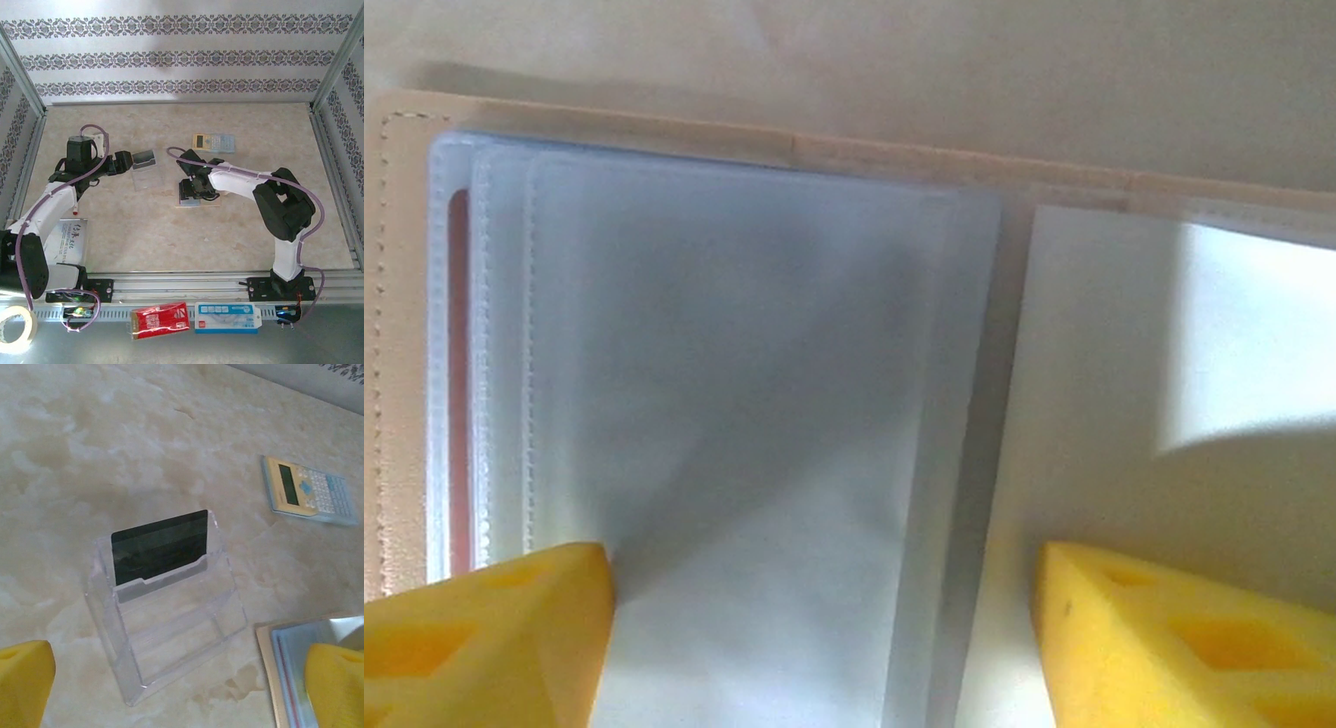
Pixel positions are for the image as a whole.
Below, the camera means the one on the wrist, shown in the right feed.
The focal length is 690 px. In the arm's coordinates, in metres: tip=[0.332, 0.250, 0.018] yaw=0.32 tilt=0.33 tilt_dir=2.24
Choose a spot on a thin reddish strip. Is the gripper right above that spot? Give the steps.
Thin reddish strip: pixel (459, 399)
Spot straight below the gripper: (825, 577)
Offset right in the picture ~ -0.051 m
Offset up in the picture ~ 0.023 m
Picture right, in the arm's axes = (cos(yaw), sin(yaw)) = (cos(0.32), sin(0.32)) = (0.949, 0.315)
Picture up, in the arm's axes = (-sin(yaw), cos(yaw)) = (-0.315, 0.949)
Move = offset right * picture right + offset up * picture up = -0.051 * (0.949, 0.315) + 0.023 * (-0.315, 0.949) = (-0.056, 0.006) m
Target = tip + move = (0.332, 0.250) + (-0.056, 0.006) = (0.276, 0.256) m
Length of the move = sqrt((-0.056)**2 + 0.006**2) = 0.056 m
Lined up (within 0.02 m)? 0.056 >= 0.02, so no
